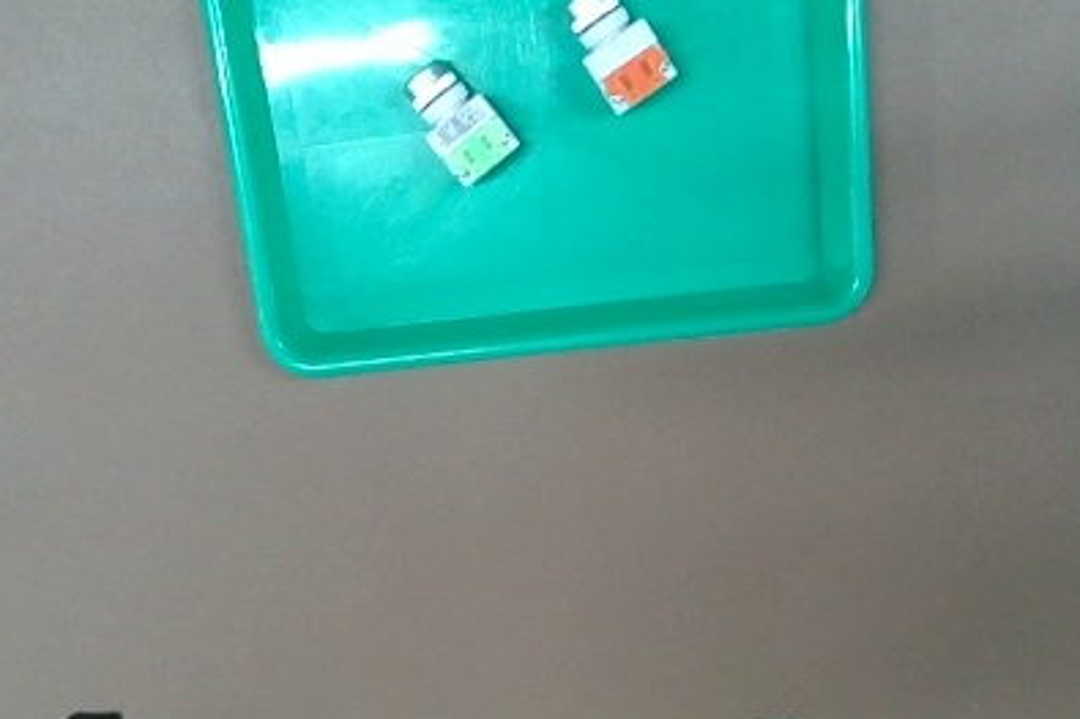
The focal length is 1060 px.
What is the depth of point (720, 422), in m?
0.62
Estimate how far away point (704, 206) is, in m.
0.59
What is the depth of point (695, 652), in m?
0.66
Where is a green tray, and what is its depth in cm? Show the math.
Position in the image: (706, 209)
Edges: (229, 153), (866, 63)
Span in the image = √((866 − 229)² + (153 − 63)²) = 643 px
Physical span ≈ 33.7 cm
Depth = focal length × physical span ÷ span in the image = 1060 × 33.7 ÷ 643 = 55.6 cm
